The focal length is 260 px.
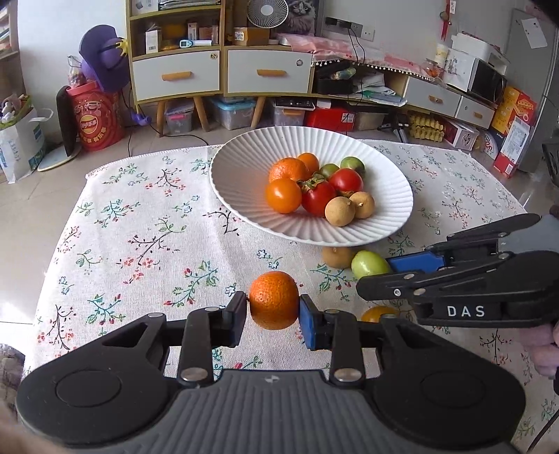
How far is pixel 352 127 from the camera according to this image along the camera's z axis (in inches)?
46.61

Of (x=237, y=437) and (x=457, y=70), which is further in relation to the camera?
(x=457, y=70)

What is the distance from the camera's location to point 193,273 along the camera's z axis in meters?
0.208

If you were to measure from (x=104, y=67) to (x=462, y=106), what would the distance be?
6.314 feet

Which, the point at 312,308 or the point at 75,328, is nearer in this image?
the point at 312,308

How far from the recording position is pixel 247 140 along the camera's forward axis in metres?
0.292

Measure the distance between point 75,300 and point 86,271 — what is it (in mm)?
32

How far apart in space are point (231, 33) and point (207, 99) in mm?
329

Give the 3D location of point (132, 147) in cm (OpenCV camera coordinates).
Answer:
(-61.5, -40.7, 98.4)

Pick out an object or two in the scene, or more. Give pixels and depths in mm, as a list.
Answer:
- green fruit (369,264): 181 mm
- red tub (95,119): 876 mm
- small orange mandarin (274,300): 137 mm
- white ribbed bowl (240,164): 269 mm
- brown longan (336,256): 209 mm
- floral tablecloth (139,226): 240 mm

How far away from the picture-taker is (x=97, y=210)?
0.831ft

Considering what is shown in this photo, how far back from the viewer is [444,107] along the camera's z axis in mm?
1144

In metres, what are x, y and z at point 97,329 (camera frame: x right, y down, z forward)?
(-0.138, 0.072, 0.163)

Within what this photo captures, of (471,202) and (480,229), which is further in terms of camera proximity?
(471,202)

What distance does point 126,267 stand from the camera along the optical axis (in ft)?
0.677

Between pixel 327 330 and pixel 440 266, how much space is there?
115mm

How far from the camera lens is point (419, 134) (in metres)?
1.288

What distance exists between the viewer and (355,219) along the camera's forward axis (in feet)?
0.762
